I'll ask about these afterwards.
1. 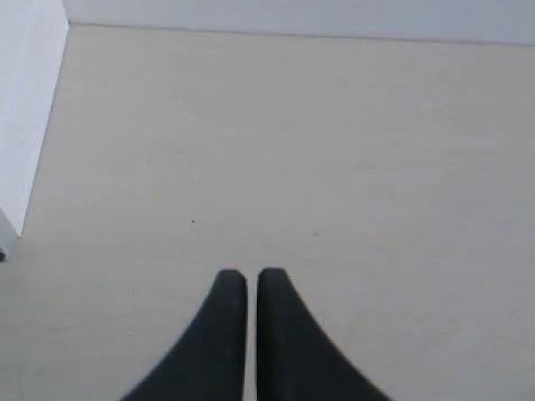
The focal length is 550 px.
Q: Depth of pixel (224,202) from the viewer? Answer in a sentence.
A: Seen from the camera, pixel (224,202) lies at a depth of 47 centimeters.
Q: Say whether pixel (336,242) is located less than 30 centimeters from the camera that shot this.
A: nope
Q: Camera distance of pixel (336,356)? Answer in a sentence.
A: The z-distance from the camera to pixel (336,356) is 9 centimeters.
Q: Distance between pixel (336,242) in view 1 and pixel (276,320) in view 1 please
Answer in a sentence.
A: The 3D distance between pixel (336,242) in view 1 and pixel (276,320) in view 1 comes to 37 centimeters.
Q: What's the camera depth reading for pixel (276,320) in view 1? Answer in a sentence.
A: Along the camera's viewing axis, pixel (276,320) in view 1 is 10 centimeters out.
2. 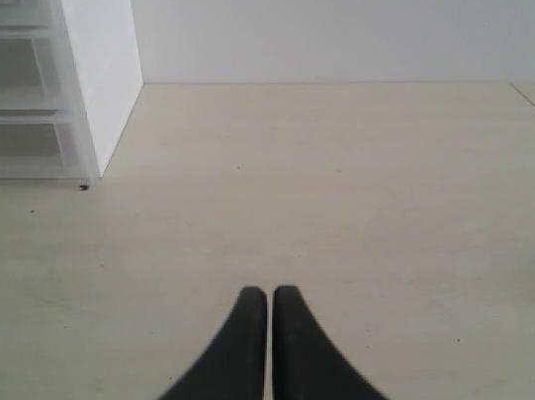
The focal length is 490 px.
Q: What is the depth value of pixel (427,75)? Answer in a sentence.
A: The estimated depth of pixel (427,75) from the camera is 67 centimeters.
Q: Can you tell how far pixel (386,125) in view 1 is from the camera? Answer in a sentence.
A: Measured from the camera, pixel (386,125) in view 1 is 53 centimeters away.
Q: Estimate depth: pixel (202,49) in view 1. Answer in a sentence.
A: The scene depth at pixel (202,49) in view 1 is 55 centimeters.
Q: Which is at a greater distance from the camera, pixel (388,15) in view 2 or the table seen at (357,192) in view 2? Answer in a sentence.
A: Comparing pixel (388,15) in view 2 with the table seen at (357,192) in view 2, the object at greater depth is pixel (388,15) in view 2.
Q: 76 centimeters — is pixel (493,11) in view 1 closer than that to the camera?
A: yep
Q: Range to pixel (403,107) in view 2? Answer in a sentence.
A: The z-distance from the camera to pixel (403,107) in view 2 is 62 centimeters.
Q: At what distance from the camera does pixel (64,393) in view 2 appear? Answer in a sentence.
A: From the lens, pixel (64,393) in view 2 is about 30 centimeters away.
